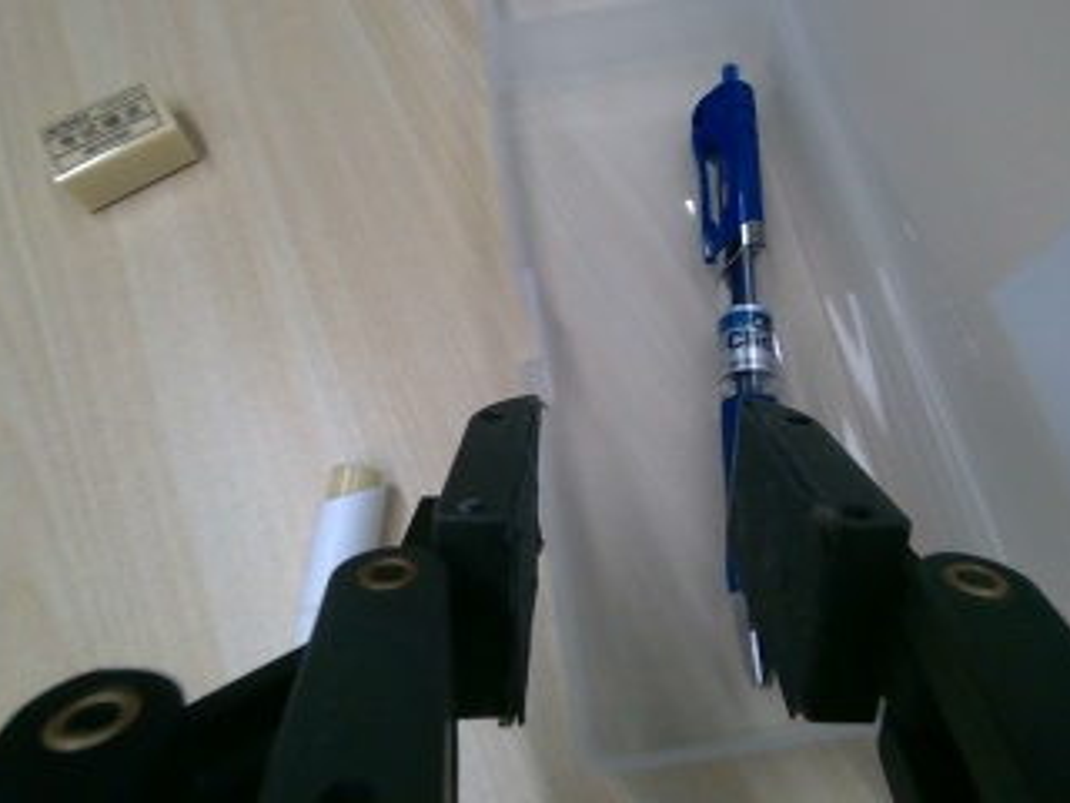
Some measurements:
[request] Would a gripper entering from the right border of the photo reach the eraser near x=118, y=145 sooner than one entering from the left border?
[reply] no
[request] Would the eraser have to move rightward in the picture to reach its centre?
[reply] yes
